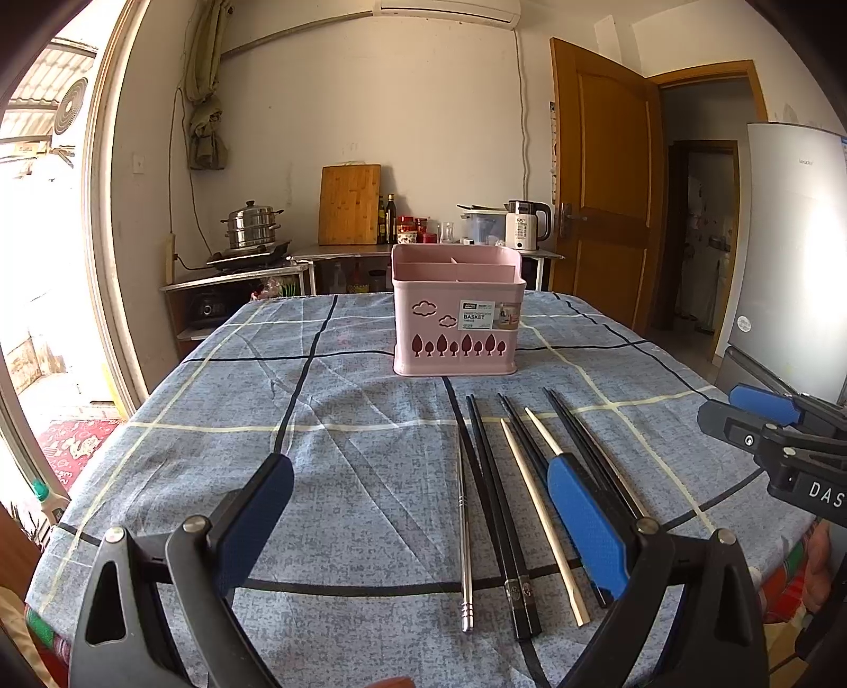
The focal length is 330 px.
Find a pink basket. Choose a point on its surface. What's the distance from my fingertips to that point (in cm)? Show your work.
Where the fingertips would meet: pixel (418, 449), depth ≈ 13.1 cm
Pink basket: pixel (457, 297), depth ≈ 33.8 cm
Forward = object depth - fingertip depth = 33.8 - 13.1 = 20.7 cm
Right of the fingertips ≈ 4.1 cm
Down from the fingertips ≈ -10.6 cm
Distance = sqrt(forward^2 + right^2 + down^2) = sqrt(20.7^2 + 4.1^2 + (-10.6)^2) = 23.6 cm
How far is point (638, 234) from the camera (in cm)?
141.9
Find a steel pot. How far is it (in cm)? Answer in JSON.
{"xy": [251, 225], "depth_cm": 122.6}
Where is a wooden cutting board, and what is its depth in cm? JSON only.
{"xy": [348, 213], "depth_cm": 151.0}
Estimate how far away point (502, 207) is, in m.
1.634
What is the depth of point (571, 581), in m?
0.144
